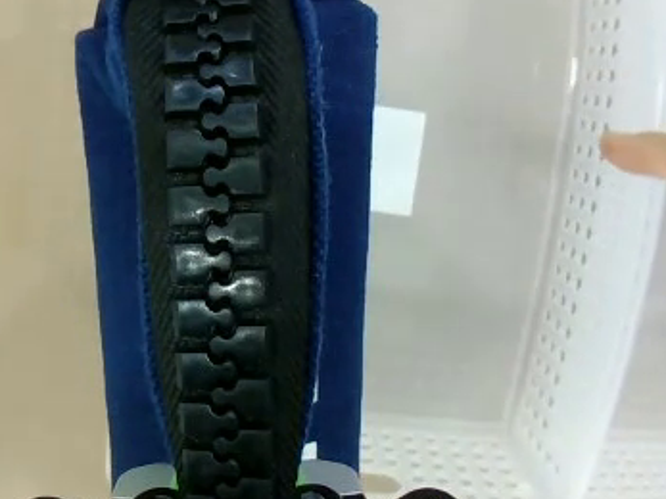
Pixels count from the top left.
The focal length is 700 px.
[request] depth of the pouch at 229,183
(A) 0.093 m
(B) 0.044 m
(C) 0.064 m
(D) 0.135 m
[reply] (A)
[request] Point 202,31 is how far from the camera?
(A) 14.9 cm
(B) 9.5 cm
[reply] (B)
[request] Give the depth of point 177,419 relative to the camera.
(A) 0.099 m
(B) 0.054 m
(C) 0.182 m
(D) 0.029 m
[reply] (A)
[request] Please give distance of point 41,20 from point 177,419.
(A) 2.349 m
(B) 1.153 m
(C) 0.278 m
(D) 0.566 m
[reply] (C)
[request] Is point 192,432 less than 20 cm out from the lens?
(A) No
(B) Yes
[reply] (B)
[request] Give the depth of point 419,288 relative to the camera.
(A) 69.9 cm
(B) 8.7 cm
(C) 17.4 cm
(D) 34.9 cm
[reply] (D)
